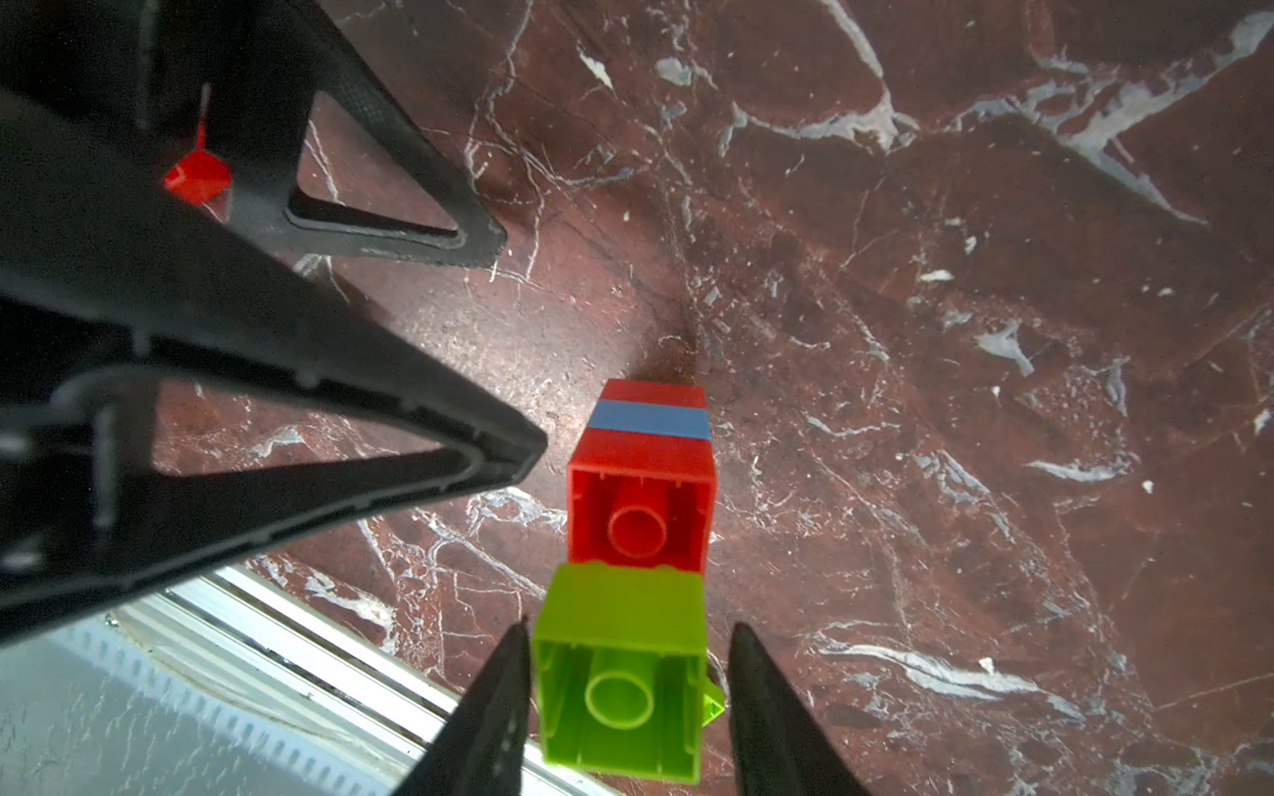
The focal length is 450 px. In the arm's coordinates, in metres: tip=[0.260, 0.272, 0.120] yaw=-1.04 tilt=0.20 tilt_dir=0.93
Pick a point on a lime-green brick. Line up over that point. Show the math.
Lime-green brick: pixel (619, 663)
Where the gripper would land: (629, 646)
Error right in the picture ≈ -0.001 m
Error up in the picture ≈ 0.005 m (measured in the arm's xy plane; from this camera angle, the point appears below the landing spot)
Picture right, in the arm's axes = (cos(yaw), sin(yaw)) = (cos(-1.04), sin(-1.04)) = (0.506, -0.862)
Picture up, in the arm's axes = (-sin(yaw), cos(yaw)) = (0.862, 0.506)
Move = error right · picture right + error up · picture up = -0.001 · (0.506, -0.862) + 0.005 · (0.862, 0.506) = (0.004, 0.003) m
Goal = tip + move = (0.260, 0.272) + (0.004, 0.003) = (0.264, 0.275) m
Distance to move = √(0.004² + 0.003²) = 0.005 m
Lined up to begin with (within 0.02 m)? 0.005 < 0.02, so yes
